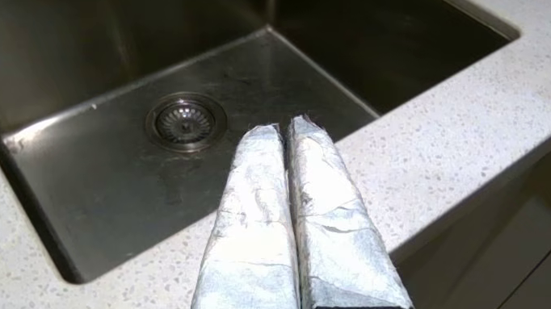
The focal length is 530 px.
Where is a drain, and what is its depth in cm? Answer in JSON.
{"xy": [187, 122], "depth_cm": 74.7}
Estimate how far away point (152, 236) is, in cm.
63.0
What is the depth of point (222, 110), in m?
0.764
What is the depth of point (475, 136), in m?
0.435
